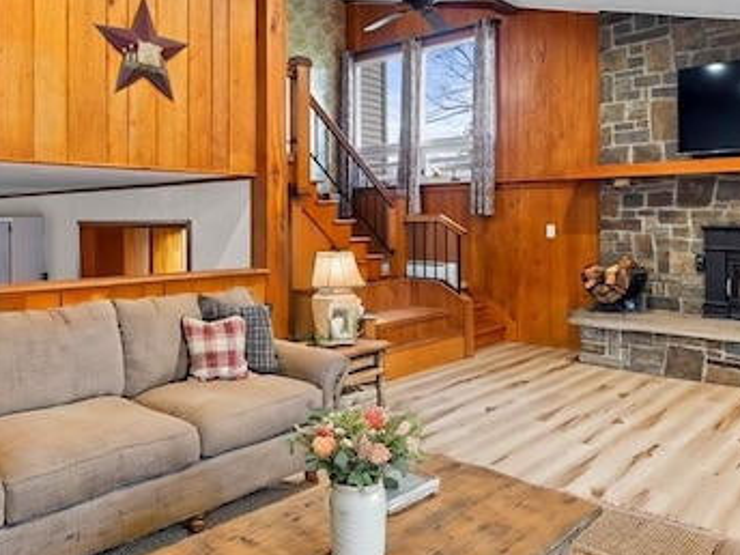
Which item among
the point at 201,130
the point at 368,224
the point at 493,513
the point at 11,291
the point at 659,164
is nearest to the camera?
the point at 493,513

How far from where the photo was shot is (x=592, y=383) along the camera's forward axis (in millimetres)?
5629

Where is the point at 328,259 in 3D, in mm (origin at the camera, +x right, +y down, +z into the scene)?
(-280, -128, 4307)

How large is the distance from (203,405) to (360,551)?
1431 millimetres

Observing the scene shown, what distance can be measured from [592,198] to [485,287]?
1.53 m

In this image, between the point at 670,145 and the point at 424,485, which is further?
the point at 670,145

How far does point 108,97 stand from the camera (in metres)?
3.67

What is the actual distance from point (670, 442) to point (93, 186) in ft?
14.8

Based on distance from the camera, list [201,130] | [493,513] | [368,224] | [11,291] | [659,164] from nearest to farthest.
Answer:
[493,513], [11,291], [201,130], [659,164], [368,224]

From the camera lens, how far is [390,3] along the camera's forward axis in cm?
819

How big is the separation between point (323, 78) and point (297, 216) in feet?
12.1

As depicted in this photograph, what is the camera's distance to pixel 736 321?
233 inches

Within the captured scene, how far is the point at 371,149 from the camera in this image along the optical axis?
8.44 m

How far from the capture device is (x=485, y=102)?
23.6 feet

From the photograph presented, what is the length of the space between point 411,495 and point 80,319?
6.23 ft

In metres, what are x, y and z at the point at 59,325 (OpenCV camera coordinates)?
(-1.49, 0.23, 3.12)

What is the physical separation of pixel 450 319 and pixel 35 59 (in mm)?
4348

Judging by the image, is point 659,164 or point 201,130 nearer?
point 201,130

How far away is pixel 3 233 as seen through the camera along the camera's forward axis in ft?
21.0

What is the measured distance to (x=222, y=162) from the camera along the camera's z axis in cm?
437

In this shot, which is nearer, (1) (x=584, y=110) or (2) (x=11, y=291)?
(2) (x=11, y=291)

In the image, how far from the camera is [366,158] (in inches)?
333

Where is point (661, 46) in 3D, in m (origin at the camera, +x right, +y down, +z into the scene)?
(2.74, -2.20, 6.24)
